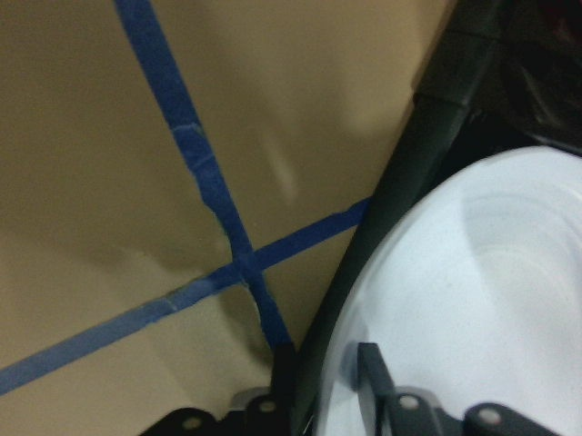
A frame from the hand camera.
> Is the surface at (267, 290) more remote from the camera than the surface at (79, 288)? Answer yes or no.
yes
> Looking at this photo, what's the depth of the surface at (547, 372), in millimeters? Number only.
214
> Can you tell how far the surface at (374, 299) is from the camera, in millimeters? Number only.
170
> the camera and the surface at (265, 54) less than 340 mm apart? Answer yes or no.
yes
